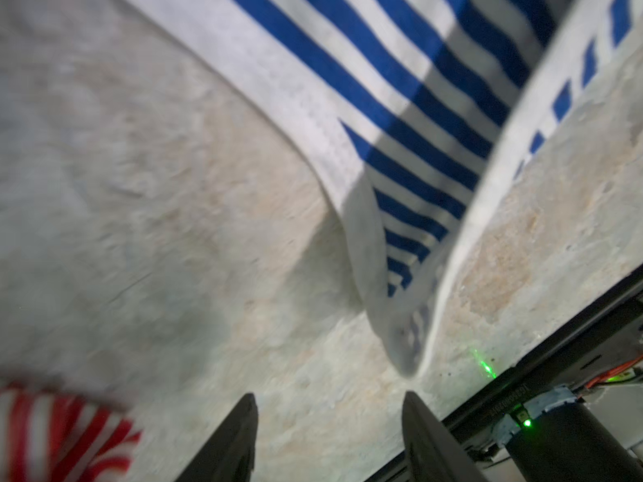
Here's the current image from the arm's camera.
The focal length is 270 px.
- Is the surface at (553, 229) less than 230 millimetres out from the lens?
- yes
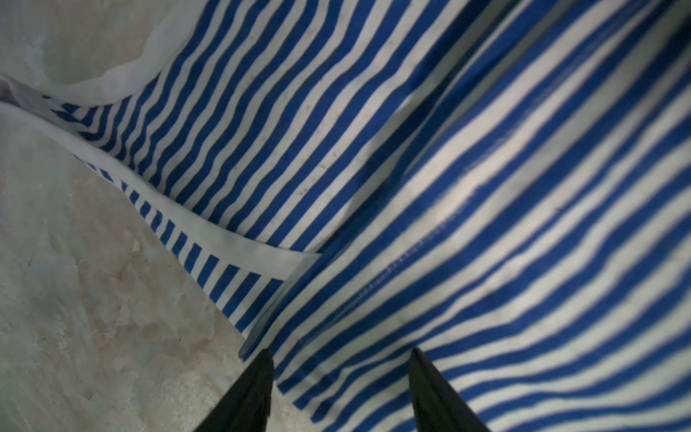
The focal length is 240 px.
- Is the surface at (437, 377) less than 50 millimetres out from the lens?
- no
